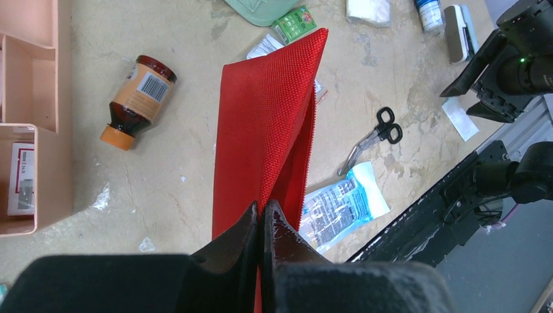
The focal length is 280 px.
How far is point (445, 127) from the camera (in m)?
0.514
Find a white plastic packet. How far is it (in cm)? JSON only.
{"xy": [346, 203], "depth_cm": 39.8}
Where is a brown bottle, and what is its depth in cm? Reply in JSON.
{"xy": [135, 105], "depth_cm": 28.0}
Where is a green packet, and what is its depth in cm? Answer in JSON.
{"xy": [294, 24], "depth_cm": 38.1}
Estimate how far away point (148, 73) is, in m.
0.286
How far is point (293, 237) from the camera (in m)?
0.096
